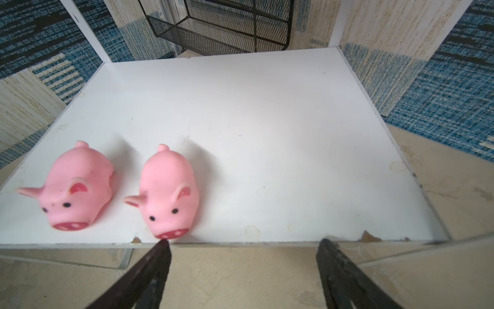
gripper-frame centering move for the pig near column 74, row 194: 0.091 meters to the left, then 0.025 meters up.
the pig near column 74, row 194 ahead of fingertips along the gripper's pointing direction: 0.014 meters.
